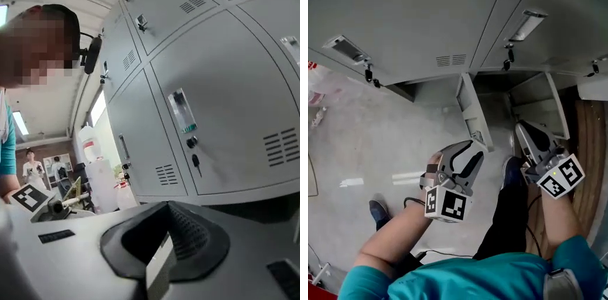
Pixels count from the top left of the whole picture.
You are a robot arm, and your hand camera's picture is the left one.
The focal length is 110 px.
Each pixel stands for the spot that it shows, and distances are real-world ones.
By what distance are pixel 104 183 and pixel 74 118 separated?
9.862 ft

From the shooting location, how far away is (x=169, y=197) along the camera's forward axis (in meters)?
0.318

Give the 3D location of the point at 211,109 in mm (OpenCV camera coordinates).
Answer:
(125, -85, 187)

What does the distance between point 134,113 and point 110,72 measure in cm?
30.0

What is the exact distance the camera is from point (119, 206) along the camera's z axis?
1031 mm

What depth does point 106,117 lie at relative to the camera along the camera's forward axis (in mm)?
2173

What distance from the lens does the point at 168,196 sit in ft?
1.055

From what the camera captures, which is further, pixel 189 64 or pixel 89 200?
pixel 89 200

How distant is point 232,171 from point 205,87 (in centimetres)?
19.0

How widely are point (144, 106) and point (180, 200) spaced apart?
1.002 ft

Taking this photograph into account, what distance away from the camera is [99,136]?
8.581 feet

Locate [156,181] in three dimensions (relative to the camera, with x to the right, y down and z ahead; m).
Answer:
(0.021, 0.104, 0.343)

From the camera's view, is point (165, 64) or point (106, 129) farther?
point (106, 129)

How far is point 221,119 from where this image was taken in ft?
0.579

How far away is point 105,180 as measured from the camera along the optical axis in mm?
1324

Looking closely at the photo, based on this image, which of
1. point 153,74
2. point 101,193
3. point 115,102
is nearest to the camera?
point 153,74

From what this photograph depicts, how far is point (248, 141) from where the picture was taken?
0.481 ft

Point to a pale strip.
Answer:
(159, 269)
